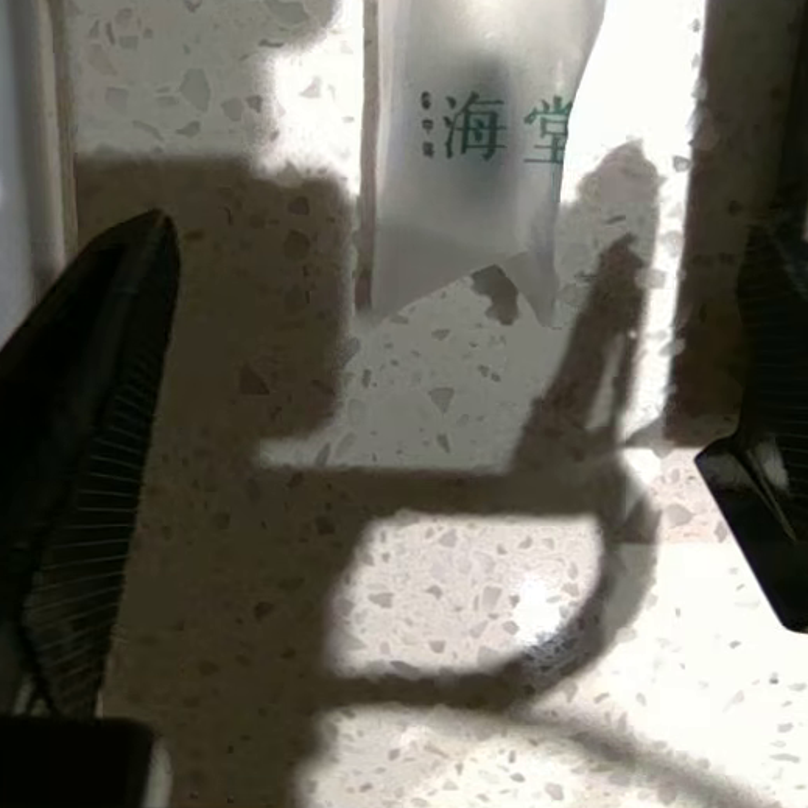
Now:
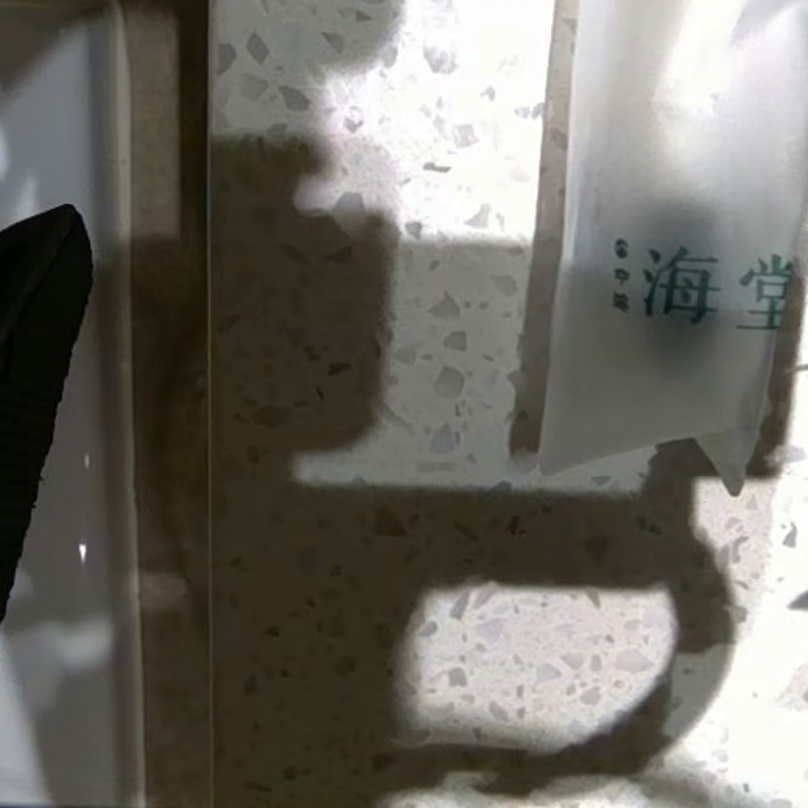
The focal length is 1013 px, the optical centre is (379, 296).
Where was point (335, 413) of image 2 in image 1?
[193, 278]
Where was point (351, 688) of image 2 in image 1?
[226, 540]
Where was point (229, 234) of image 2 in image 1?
[86, 113]
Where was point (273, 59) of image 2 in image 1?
out of view
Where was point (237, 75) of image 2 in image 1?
out of view
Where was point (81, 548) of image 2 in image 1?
hidden
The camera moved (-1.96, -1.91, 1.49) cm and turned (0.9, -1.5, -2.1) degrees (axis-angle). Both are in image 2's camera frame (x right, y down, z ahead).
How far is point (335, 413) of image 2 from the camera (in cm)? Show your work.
Same point in image 1: (193, 278)
Lens distortion: small
Without the rotation = (193, 278) rotated by (-0.9, 1.5, 2.1) degrees = (221, 288)
Shift in y = 288 - 413 = -125 px
Pixels from centre = 288 - 296 = -8 px
Depth = (focal length * move down - pixels from centre * move ahead) / shift = (1013 * (-1.91) - (-8) * 1.49) / (-125) = (-1934.83 - (-11.92)) / (-125) = -1922.91 / (-125) = 15.4 cm
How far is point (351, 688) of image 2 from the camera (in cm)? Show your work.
Same point in image 1: (226, 540)
Lens distortion: small
Without the rotation = (226, 540) rotated by (-0.9, 1.5, 2.1) degrees = (243, 551)
Shift in y = 551 - 688 = -137 px
Pixels from centre = 551 - 296 = 255 px
Depth = (focal length * move down - pixels from centre * move ahead) / shift = (1013 * (-1.91) - 255 * 1.49) / (-137) = (-1934.83 - 379.95) / (-137) = -2314.78 / (-137) = 16.9 cm
